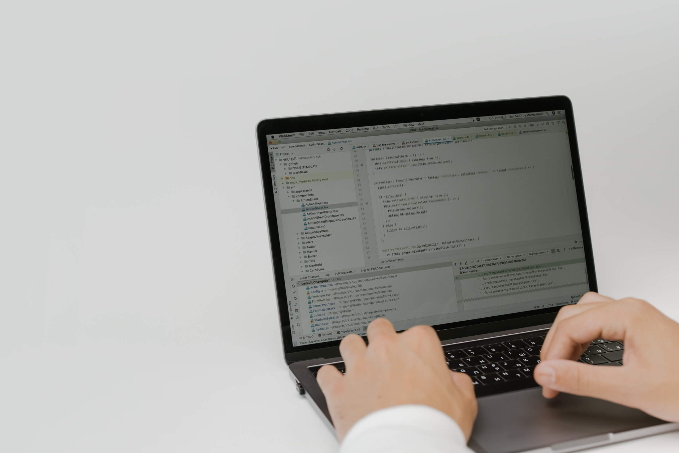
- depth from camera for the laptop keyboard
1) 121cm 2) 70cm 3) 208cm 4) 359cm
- 2)
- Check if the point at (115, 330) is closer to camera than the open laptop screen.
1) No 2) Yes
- 1)
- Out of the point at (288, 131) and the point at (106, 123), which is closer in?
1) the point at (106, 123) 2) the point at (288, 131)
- 2)
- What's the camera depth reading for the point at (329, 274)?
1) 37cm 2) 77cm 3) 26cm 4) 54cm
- 2)
